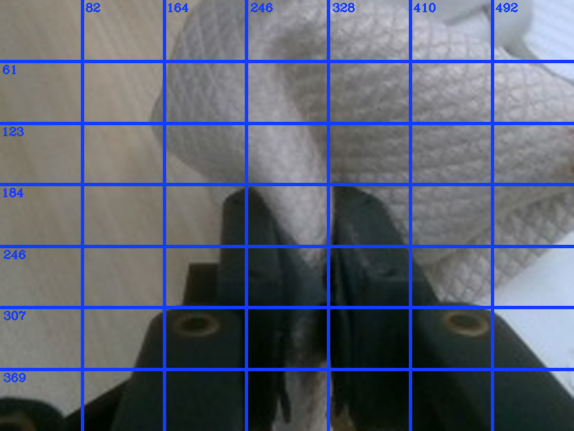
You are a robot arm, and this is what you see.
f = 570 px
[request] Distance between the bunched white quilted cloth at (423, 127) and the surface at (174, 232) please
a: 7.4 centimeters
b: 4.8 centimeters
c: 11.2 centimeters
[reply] a
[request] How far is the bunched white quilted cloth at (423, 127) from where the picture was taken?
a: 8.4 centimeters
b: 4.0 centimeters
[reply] a
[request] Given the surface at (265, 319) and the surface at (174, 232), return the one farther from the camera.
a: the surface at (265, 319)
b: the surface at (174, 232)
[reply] b
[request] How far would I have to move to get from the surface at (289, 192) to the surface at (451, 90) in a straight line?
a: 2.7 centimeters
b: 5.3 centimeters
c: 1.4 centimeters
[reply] a
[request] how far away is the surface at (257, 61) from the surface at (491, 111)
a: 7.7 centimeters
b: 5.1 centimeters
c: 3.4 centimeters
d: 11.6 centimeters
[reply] c
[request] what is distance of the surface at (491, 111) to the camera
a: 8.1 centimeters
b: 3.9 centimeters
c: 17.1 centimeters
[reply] a
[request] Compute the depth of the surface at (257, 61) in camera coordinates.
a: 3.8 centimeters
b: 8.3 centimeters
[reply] b
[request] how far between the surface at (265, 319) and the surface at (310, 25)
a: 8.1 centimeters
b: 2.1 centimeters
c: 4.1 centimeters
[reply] c
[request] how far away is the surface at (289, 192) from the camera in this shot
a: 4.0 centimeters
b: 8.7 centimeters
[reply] b
